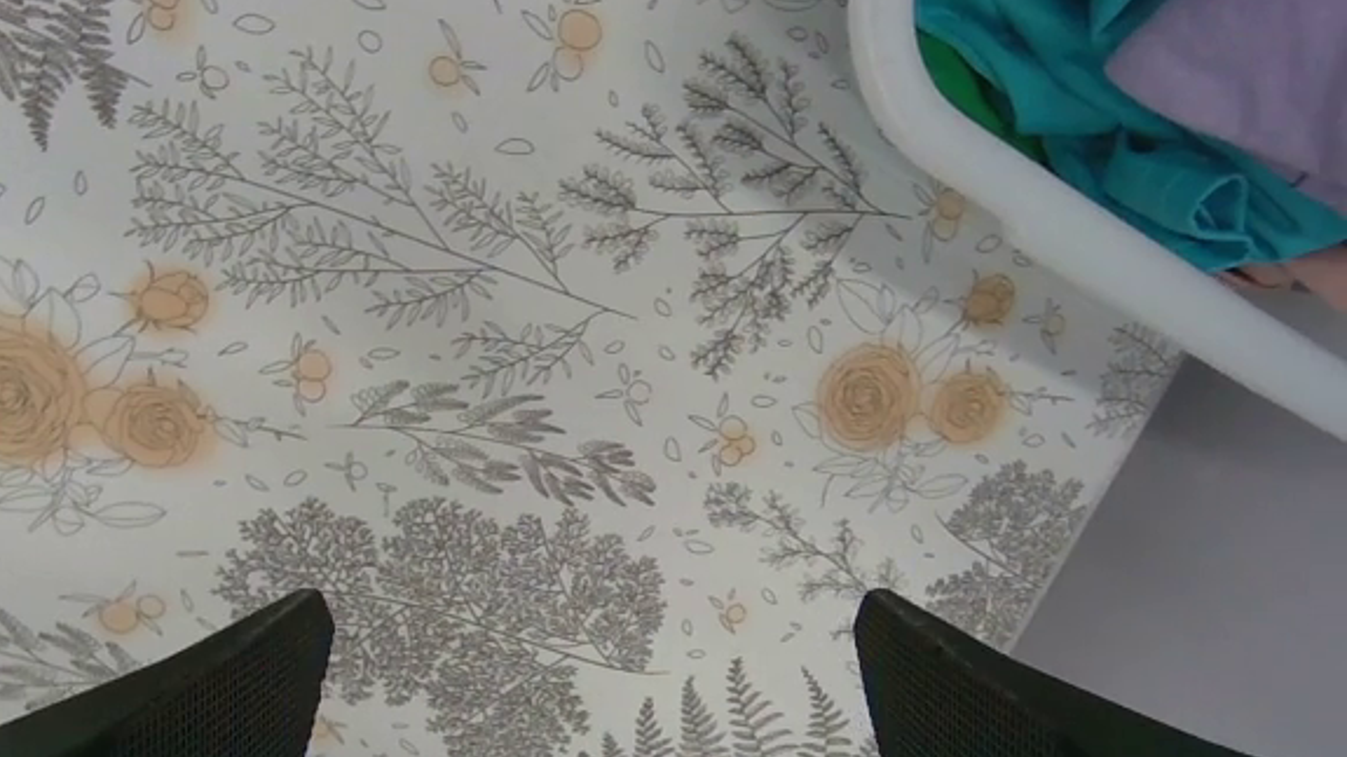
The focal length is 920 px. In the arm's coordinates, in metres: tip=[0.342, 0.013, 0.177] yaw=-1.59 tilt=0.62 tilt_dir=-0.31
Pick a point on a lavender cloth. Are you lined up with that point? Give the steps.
Lavender cloth: at (1240, 59)
Where the gripper would land if lowered straight down: (493, 414)
Gap right in the picture: about 0.158 m
Gap up in the picture: about 0.097 m
Picture right, in the arm's axes = (cos(yaw), sin(yaw)) = (cos(-1.59), sin(-1.59)) = (-0.019, -1.000)
Picture up, in the arm's axes = (-sin(yaw), cos(yaw)) = (1.000, -0.019)
Move = gap right * picture right + gap up * picture up = 0.158 * (-0.019, -1.000) + 0.097 * (1.000, -0.019) = (0.094, -0.160) m
New position = tip + move = (0.342, 0.013) + (0.094, -0.160) = (0.436, -0.147) m
Distance to move = sqrt(0.094^2 + (-0.160)^2) = 0.186 m
Lined up (within 0.02 m)? 0.186 >= 0.02, so no
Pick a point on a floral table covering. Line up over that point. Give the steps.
Floral table covering: at (481, 282)
Where the gripper would land if lowered straight down: (493, 414)
Gap right in the picture: about -0.003 m
Gap up in the picture: about 0.044 m
Picture right, in the arm's axes = (cos(yaw), sin(yaw)) = (cos(-1.59), sin(-1.59)) = (-0.019, -1.000)
Picture up, in the arm's axes = (-sin(yaw), cos(yaw)) = (1.000, -0.019)
Move = gap right * picture right + gap up * picture up = -0.003 * (-0.019, -1.000) + 0.044 * (1.000, -0.019) = (0.044, 0.002) m
New position = tip + move = (0.342, 0.013) + (0.044, 0.002) = (0.386, 0.015) m
Distance to move = sqrt(0.044^2 + 0.002^2) = 0.044 m
Lined up before moving (within 0.02 m)? 0.044 >= 0.02, so no
